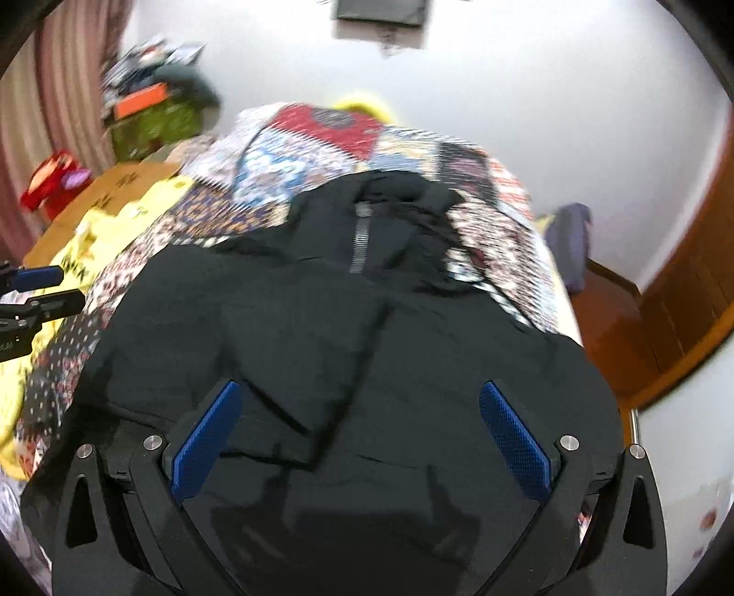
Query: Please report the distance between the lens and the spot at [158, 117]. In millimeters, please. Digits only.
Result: 926
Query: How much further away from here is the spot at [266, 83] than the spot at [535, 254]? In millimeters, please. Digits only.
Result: 621
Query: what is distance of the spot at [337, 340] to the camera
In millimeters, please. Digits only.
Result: 260
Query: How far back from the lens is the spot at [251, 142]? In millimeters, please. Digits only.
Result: 480
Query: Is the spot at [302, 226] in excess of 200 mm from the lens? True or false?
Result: true
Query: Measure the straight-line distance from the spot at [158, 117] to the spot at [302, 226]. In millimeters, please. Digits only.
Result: 1413
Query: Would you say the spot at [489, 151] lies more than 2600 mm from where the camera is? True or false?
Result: false
